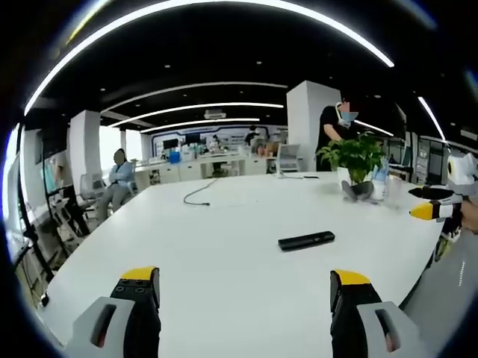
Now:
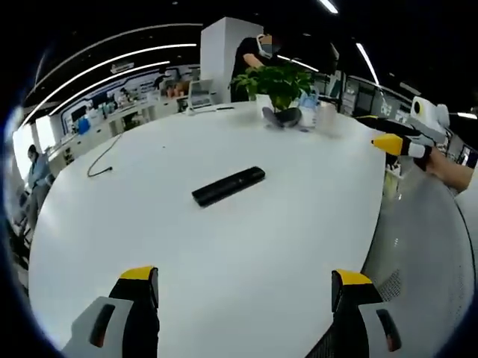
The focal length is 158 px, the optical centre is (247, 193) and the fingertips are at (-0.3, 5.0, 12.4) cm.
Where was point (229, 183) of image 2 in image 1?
[307, 239]
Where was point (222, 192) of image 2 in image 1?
[301, 244]
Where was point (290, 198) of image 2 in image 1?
[349, 257]
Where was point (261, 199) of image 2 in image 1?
[328, 255]
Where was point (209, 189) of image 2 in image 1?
[292, 240]
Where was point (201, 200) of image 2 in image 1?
[284, 246]
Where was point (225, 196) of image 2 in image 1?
[303, 247]
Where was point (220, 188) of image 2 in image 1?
[300, 241]
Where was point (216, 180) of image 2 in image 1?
[298, 236]
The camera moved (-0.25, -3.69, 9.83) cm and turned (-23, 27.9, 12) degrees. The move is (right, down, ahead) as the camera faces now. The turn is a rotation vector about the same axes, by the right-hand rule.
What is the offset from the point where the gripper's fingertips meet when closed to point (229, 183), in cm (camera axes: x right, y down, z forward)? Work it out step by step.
Same point in image 1: (307, 239)
Lens distortion: too large to triangulate
Depth: about 29.6 cm
Right of the camera = (x - centre x) * depth / focal length = (229 - 247) * 29.6 / 158 = -3.4 cm
Down from the camera = (y - centre y) * depth / focal length = (183 - 193) * 29.6 / 158 = -1.9 cm
From the fingertips = (right, down, depth) - fingertips = (-3.4, -1.9, 29.6) - (-0.3, 5.0, 12.4) = (-3.1, -6.9, 17.2) cm
If I closed now, would that point be between the fingertips? no
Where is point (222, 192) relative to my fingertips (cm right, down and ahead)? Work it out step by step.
Same point in image 1: (301, 244)
Lens distortion: too large to triangulate
Depth: about 28.0 cm
Right of the camera: about -4.3 cm
Down from the camera: about -0.3 cm
From the fingertips = (right, down, depth) - fingertips = (-4.3, -0.3, 28.0) - (-0.3, 5.0, 12.4) = (-4.0, -5.3, 15.6) cm
If I closed now, would that point be between the fingertips? no
